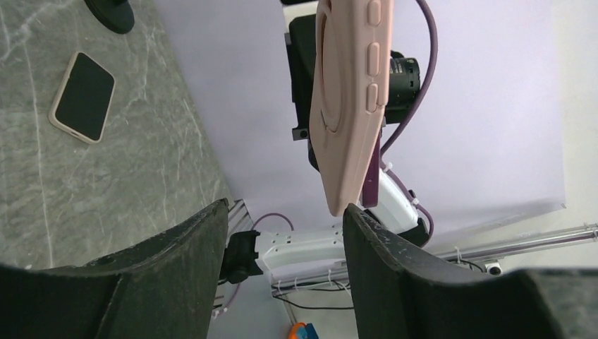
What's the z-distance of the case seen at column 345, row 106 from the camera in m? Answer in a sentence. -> The estimated depth of the case seen at column 345, row 106 from the camera is 0.113 m.
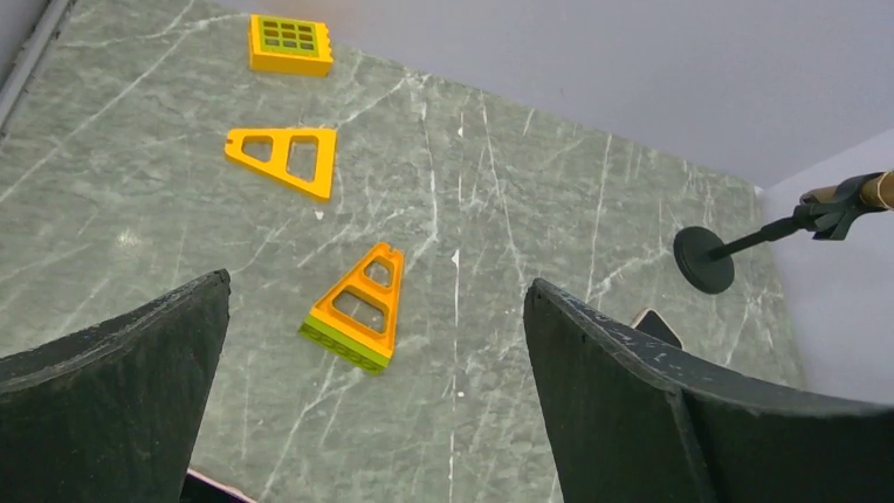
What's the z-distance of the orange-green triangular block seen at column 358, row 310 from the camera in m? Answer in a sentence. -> The estimated depth of the orange-green triangular block seen at column 358, row 310 from the camera is 0.558 m.
